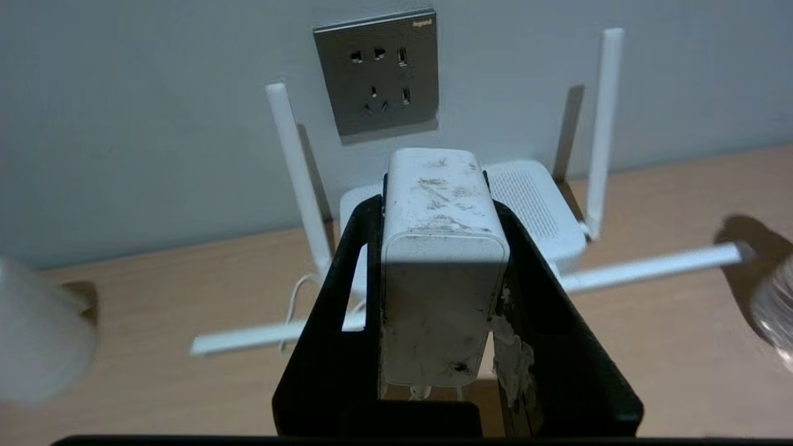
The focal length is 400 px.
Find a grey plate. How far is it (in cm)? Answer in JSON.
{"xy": [376, 73], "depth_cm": 30.0}
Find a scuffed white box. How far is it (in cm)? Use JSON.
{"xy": [441, 266], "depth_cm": 10.4}
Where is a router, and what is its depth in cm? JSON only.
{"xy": [539, 205], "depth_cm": 36.4}
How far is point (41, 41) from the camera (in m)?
0.26
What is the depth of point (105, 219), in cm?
37.7
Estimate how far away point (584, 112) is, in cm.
36.6
